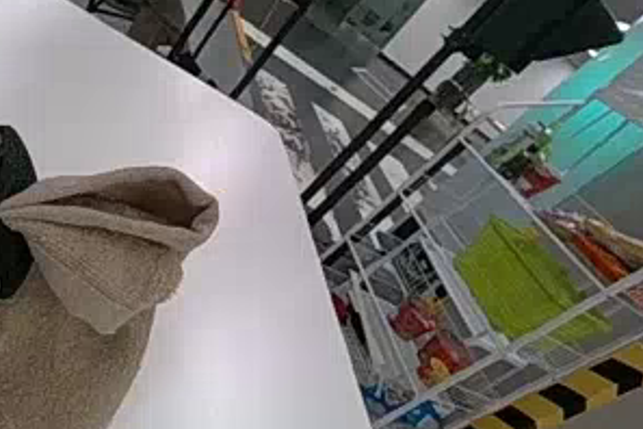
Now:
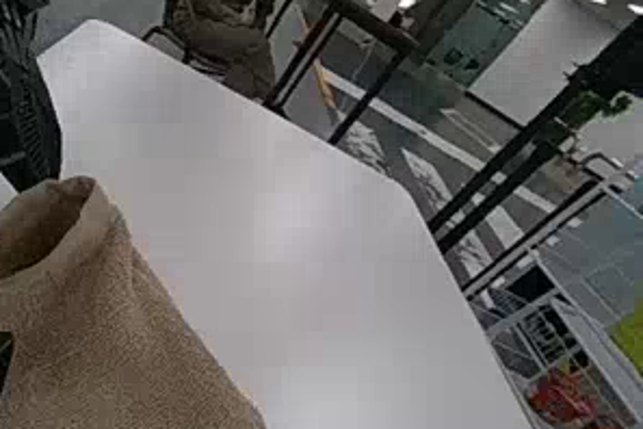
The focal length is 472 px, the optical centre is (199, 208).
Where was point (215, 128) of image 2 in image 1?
[85, 60]
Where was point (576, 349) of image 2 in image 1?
[438, 282]
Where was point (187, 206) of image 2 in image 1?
[40, 125]
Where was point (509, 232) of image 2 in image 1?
[404, 184]
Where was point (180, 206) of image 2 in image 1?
[33, 125]
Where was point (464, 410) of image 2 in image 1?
[276, 299]
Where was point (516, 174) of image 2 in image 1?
[404, 125]
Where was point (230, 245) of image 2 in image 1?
[79, 161]
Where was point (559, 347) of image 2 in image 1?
[427, 280]
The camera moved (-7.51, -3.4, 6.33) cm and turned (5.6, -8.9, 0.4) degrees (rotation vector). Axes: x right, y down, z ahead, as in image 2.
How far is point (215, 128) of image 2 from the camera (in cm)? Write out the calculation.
In image 1: (85, 60)
Lens distortion: small
Without the rotation = (85, 60) rotated by (-5.6, 8.9, -0.4) degrees = (161, 113)
Disparity in x = 161 − 215 = -54 px
Pixels from centre = 161 − 199 = -38 px
Depth = (focal length × move right − pixels from centre × move ahead) / disparity = (472 × (-7.51) − (-38) × 6.33) / (-54) = (-3544.72 − (-240.54)) / (-54) = -3304.18 / (-54) = 61.2 cm
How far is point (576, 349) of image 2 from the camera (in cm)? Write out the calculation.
In image 1: (438, 282)
Lens distortion: small
Without the rotation = (438, 282) rotated by (-5.6, 8.9, -0.4) degrees = (546, 338)
Disparity in x = 546 − 576 = -30 px
Pixels from centre = 546 − 199 = 347 px
Depth = (focal length × move right − pixels from centre × move ahead) / disparity = (472 × (-7.51) − 347 × 6.33) / (-30) = (-3544.72 − 2196.51) / (-30) = -5741.23 / (-30) = 191.4 cm
